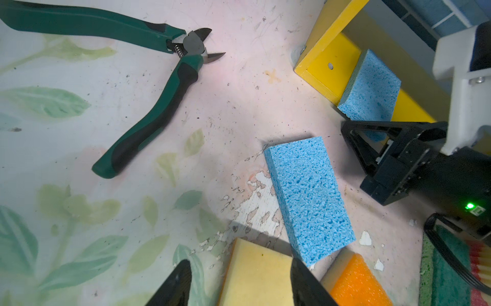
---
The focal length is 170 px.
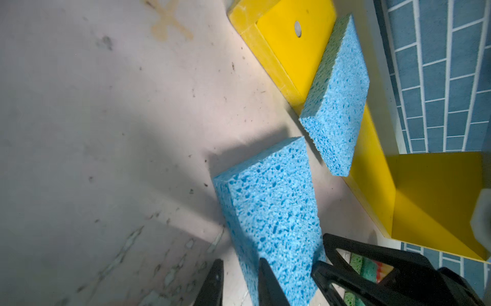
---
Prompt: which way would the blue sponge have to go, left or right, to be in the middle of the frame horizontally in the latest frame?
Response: left

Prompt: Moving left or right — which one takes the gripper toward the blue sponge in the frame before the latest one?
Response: right

